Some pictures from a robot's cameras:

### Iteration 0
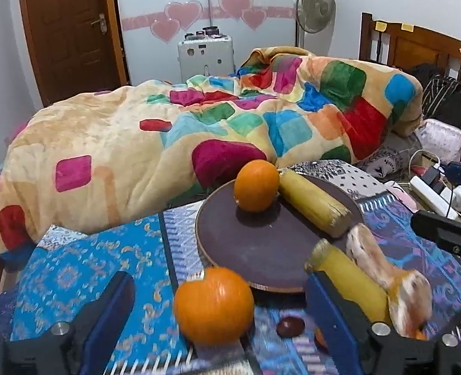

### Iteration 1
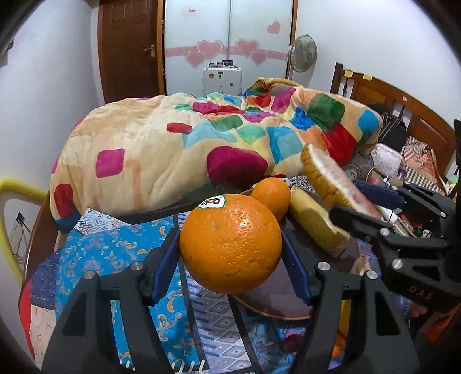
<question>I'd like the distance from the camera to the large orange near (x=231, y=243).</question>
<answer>Around 84 millimeters</answer>
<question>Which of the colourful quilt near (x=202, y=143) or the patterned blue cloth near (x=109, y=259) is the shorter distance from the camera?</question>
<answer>The patterned blue cloth</answer>
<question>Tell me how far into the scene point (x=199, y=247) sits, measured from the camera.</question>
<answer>Around 87 millimeters</answer>
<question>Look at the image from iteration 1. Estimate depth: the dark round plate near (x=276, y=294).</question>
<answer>Around 156 millimeters</answer>
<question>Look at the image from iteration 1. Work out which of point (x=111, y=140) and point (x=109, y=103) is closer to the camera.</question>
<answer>Point (x=111, y=140)</answer>
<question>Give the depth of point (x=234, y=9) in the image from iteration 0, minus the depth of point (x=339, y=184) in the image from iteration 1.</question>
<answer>1635 millimeters</answer>
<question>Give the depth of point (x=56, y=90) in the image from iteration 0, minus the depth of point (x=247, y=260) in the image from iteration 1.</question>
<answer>2007 millimeters</answer>
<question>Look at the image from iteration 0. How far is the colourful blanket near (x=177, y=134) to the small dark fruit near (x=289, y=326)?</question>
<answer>Around 441 millimeters</answer>
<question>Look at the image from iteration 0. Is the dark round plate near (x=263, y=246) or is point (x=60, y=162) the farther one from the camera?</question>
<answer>Point (x=60, y=162)</answer>
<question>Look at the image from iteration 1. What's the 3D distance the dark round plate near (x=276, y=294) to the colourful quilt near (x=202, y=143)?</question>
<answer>Around 343 millimeters</answer>
